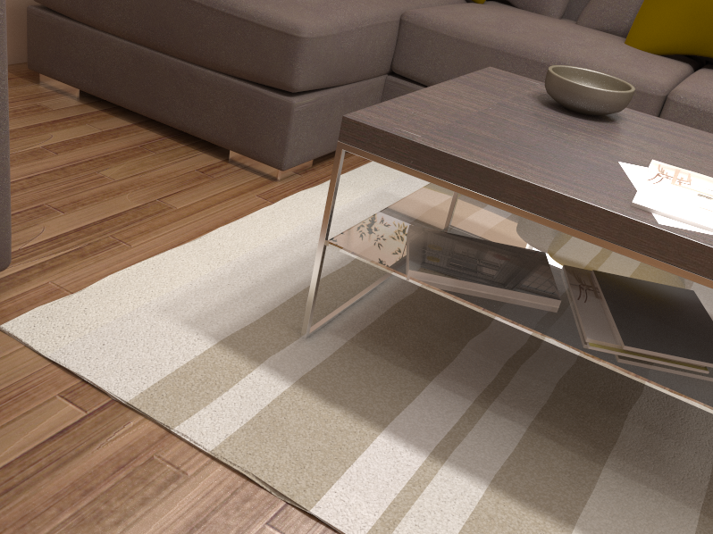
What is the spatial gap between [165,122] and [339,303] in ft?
3.97

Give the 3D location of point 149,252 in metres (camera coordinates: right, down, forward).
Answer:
(-0.56, -0.04, 2.14)

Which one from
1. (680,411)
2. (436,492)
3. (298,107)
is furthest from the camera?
(298,107)

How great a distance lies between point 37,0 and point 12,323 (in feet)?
5.85

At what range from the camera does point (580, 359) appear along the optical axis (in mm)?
2060

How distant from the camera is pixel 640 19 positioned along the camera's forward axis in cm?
310

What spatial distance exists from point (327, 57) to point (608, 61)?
38.3 inches

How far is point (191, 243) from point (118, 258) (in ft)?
0.73

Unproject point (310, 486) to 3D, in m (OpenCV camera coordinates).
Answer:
(-0.09, 0.41, 1.46)

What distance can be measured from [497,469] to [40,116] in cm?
214

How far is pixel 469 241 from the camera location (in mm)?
1892

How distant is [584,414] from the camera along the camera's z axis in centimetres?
184

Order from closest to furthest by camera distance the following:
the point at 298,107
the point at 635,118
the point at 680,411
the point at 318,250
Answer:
the point at 318,250, the point at 680,411, the point at 635,118, the point at 298,107

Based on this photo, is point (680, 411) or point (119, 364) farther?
point (680, 411)

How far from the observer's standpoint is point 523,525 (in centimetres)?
147

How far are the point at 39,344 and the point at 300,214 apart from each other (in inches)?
40.8

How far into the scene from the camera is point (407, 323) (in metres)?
2.06

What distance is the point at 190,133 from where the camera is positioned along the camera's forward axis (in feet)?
9.33

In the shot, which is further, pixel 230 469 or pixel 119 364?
pixel 119 364

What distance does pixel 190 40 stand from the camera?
2.71 m

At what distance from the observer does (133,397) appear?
1576mm

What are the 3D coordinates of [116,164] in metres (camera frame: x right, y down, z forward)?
(-0.80, -0.34, 2.61)
